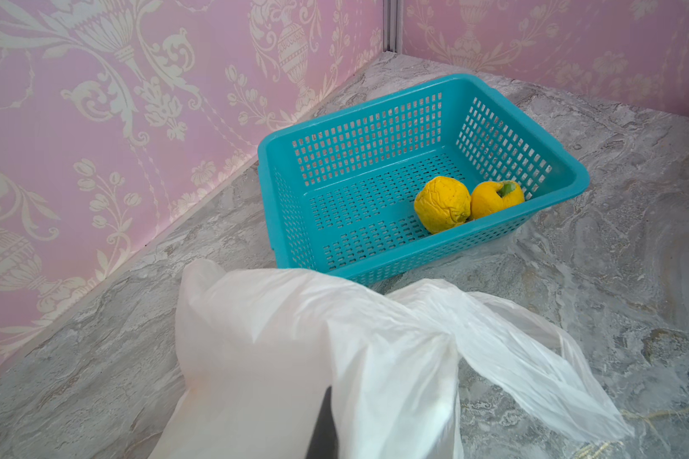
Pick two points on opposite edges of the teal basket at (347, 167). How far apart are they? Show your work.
Actual size ≈ 36.2 cm
Opposite edges: (267, 225), (548, 134)
Apparent size = √((548 - 267)² + (225 - 134)²) = 295 px
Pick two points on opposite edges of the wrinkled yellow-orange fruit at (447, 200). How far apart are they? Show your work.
Actual size ≈ 7.1 cm
Opposite edges: (419, 217), (467, 190)
Apparent size = √((467 - 419)² + (217 - 190)²) = 55 px
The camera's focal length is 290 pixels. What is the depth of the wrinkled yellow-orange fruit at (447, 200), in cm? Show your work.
Distance = focal length × actual size / apparent size = 290 × 7.1 / 55 = 37.4 cm
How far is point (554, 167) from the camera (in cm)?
34.0
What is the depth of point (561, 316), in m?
0.34
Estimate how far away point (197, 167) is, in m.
0.52
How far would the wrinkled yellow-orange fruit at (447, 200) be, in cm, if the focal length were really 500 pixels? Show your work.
Distance = focal length × actual size / apparent size = 500 × 7.1 / 55 = 64.5 cm
